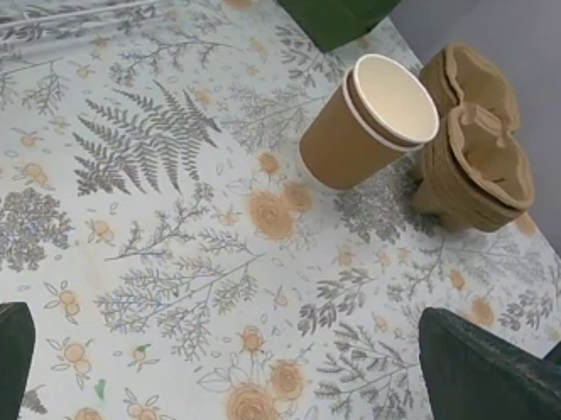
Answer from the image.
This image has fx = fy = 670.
Moving straight along its axis, the tool tip reaches the level of the paper cup at pixel (342, 150) after 32.5 centimetres.
The arm's lateral step to align the jaws with the paper cup at pixel (342, 150) is 9.1 centimetres to the right.
